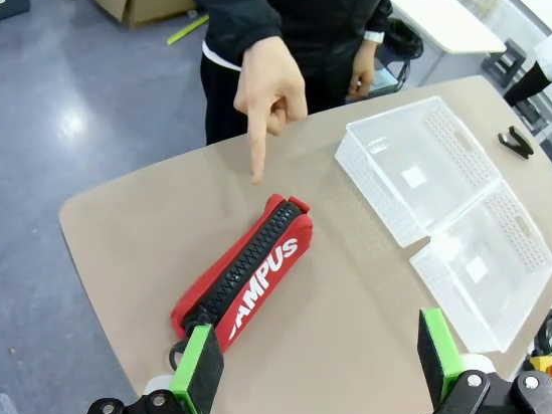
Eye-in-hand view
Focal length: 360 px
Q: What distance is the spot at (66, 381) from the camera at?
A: It's 1018mm away.
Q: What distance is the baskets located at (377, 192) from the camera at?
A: It's 554mm away.
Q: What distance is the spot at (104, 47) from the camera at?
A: It's 1818mm away.
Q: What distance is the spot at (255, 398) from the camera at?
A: It's 394mm away.
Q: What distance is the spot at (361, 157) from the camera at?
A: It's 551mm away.
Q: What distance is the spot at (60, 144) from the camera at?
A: It's 1460mm away.
